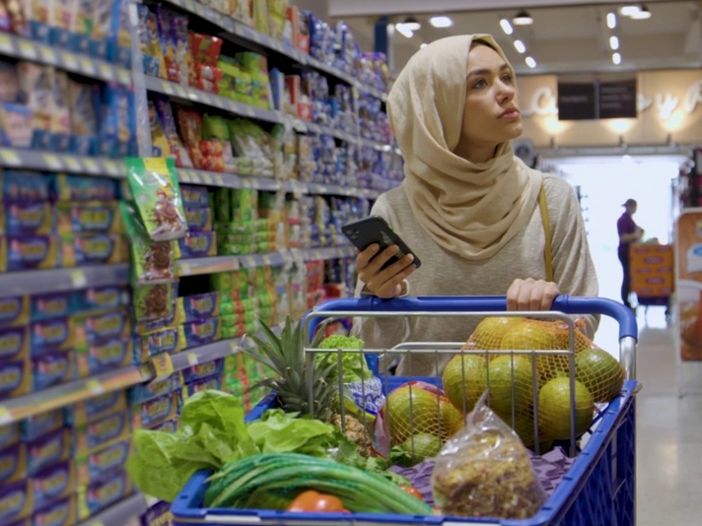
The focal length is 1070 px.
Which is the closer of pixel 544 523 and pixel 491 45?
pixel 544 523

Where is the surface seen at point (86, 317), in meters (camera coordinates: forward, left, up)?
(3.15, 0.78, -0.16)

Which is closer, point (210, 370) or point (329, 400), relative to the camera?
point (329, 400)

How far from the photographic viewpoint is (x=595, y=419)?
153 centimetres

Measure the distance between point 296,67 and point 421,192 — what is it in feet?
10.6

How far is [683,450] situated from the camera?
6.05 meters

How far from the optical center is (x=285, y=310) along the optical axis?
193 inches

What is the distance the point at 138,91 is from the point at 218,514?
8.33ft

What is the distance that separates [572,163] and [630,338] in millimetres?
19562

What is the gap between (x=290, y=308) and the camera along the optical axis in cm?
497

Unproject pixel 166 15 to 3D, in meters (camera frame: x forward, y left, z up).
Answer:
(3.81, 0.66, 0.88)

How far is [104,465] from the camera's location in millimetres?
3242

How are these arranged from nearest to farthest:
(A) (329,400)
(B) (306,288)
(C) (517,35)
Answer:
(A) (329,400)
(B) (306,288)
(C) (517,35)

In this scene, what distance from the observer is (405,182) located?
243 cm

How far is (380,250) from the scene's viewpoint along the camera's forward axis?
180cm

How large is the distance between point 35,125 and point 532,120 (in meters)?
18.2

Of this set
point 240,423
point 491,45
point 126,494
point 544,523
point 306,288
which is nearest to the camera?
point 544,523

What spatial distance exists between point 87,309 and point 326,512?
2.23 metres

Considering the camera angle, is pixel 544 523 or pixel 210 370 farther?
pixel 210 370

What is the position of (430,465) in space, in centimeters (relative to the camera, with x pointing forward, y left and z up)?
(139, -10, -26)

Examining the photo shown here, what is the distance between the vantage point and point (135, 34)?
133 inches

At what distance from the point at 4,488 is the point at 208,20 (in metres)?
2.07

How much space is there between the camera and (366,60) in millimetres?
6888
